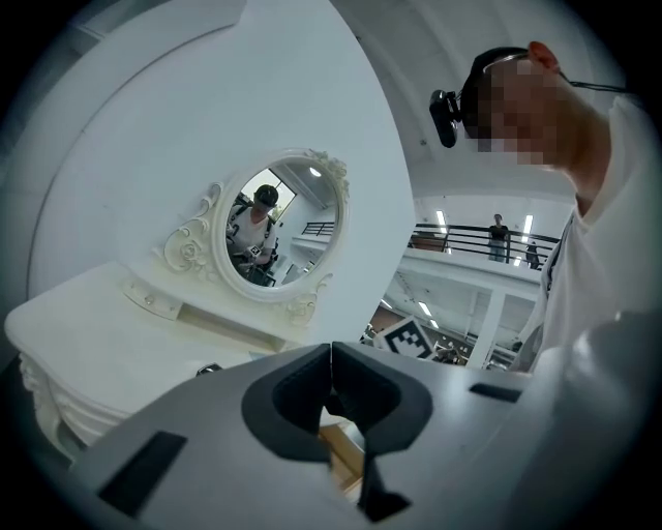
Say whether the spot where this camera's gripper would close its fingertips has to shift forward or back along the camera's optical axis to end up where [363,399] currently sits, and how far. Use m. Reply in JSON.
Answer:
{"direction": "back", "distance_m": 0.039}

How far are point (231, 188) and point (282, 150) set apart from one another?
9.58 inches

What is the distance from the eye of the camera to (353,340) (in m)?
1.057

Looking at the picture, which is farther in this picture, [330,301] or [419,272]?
[419,272]

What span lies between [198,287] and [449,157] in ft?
16.740

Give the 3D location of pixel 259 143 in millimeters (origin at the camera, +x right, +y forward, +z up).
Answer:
(-260, 456, 446)

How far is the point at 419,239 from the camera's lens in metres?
3.288

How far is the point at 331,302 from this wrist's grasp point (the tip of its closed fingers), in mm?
724

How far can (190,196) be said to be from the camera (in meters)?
0.379

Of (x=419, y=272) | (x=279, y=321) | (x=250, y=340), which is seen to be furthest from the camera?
(x=419, y=272)

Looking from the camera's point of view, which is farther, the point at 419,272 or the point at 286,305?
the point at 419,272

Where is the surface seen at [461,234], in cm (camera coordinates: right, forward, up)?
(276.3, 269.3, 65.2)

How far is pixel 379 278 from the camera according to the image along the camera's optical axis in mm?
1081

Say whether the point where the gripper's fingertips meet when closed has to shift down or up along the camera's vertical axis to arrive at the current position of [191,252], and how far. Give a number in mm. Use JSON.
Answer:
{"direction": "up", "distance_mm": 96}

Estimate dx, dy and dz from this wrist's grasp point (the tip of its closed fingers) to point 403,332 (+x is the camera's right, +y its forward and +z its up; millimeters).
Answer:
(87, 72, -34)

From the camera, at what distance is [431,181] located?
3737 millimetres

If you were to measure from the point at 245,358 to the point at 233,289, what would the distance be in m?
0.243

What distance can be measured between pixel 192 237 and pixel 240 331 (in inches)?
15.16

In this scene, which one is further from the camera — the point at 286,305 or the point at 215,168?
the point at 286,305

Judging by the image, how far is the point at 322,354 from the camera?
0.092 m

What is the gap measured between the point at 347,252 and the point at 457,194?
4769 mm

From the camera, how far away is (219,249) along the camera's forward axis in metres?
0.455

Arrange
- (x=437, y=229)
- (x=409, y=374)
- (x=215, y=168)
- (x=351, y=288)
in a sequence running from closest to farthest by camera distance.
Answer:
(x=409, y=374) → (x=215, y=168) → (x=351, y=288) → (x=437, y=229)

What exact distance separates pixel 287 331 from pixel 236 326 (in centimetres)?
20.2

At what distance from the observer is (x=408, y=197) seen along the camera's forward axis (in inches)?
45.21

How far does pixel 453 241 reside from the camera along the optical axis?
2.738m

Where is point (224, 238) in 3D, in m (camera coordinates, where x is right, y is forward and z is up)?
(-0.354, 0.465, 0.090)
